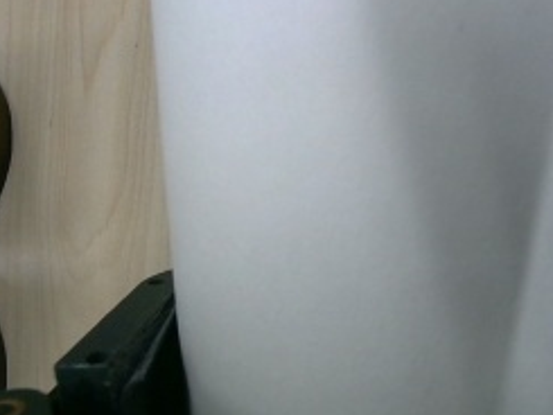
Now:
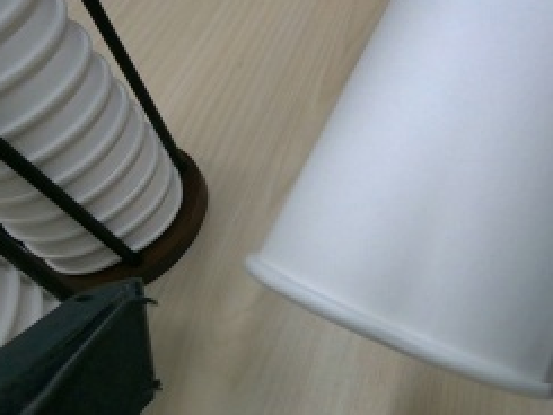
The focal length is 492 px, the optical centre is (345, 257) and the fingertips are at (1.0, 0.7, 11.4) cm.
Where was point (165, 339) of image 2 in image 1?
[22, 291]
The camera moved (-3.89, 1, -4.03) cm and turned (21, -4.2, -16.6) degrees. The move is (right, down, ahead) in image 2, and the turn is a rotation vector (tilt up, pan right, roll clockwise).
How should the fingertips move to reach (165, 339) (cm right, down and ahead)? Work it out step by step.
Same point in image 1: (22, 291)
Lens distortion: small
Corrected for the turn = (22, 291) rotated by (-21, 4.2, 16.6) degrees = (32, 382)
Disparity in x = 32 - 165 = -133 px
Pixels from centre = 32 - 345 = -313 px
Depth = (focal length · move right - pixels from centre · move ahead) / disparity = (492 · (-3.89) - (-313) · (-4.03)) / (-133) = (-1913.88 - 1261.39) / (-133) = -3175.27 / (-133) = 23.9 cm
Right of the camera = (x - centre x) · depth / focal length = (165 - 345) · 23.9 / 492 = -8.7 cm
Down from the camera = (y - centre y) · depth / focal length = (339 - 257) · 23.9 / 492 = 4.0 cm
From the fingertips = (right, down, depth) - fingertips = (-8.7, 4.0, 23.9) - (1.0, 0.7, 11.4) = (-9.7, 3.3, 12.5) cm
Between the fingers? no
